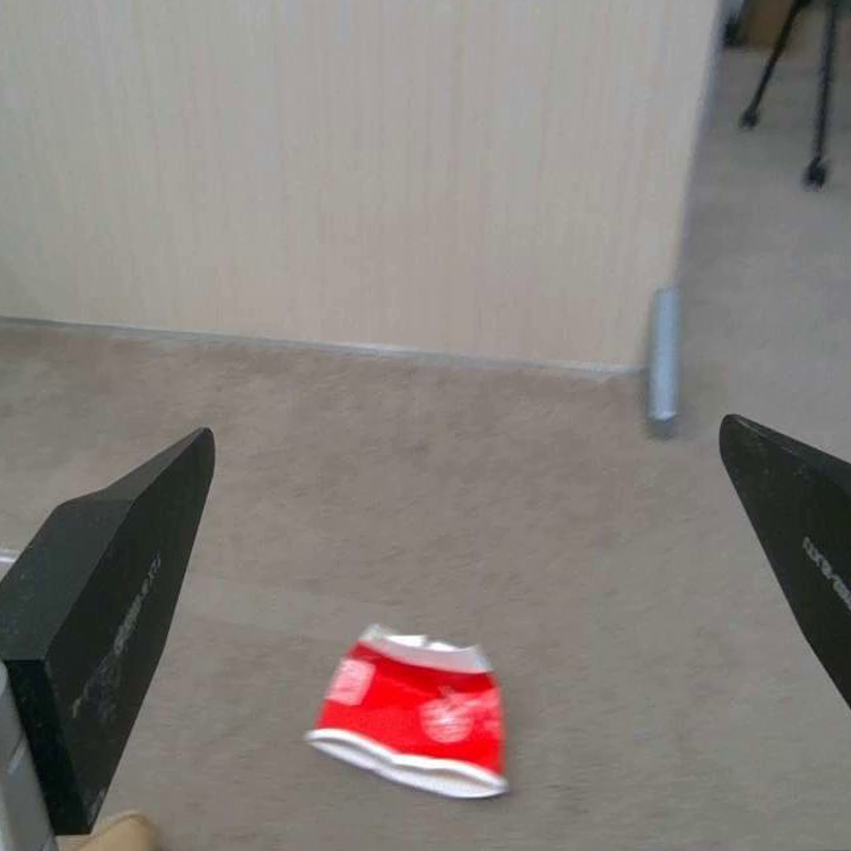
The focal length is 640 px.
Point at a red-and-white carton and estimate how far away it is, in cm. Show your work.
Pixel: (411, 726)
Endpoints: (325, 693), (504, 730)
Size in the image = √((504 - 325)² + (730 - 693)²) = 183 px
True size ≈ 15.9 cm
Depth = focal length × true size / size in the image = 640 × 15.9 / 183 = 55.6 cm
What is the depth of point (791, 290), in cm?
120.2
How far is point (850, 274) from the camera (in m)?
1.26
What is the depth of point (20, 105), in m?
0.91
